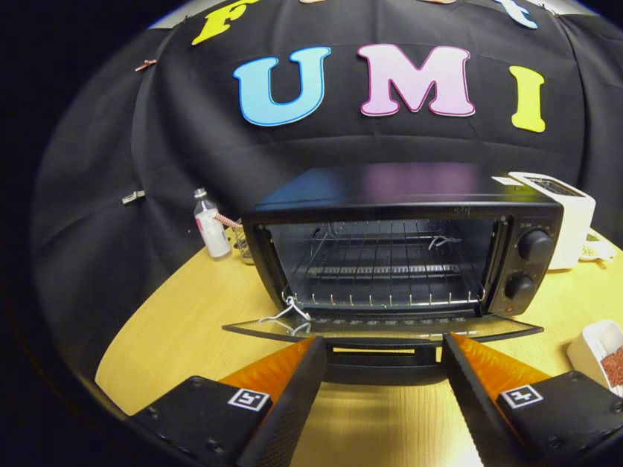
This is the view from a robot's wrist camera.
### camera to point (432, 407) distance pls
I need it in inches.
It's 6.3 inches away.

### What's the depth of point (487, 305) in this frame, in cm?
22.6 centimetres or so.

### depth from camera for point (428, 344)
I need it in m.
0.131 metres, roughly.

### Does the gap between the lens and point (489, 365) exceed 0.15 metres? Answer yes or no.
no

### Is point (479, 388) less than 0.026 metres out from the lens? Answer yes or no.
no

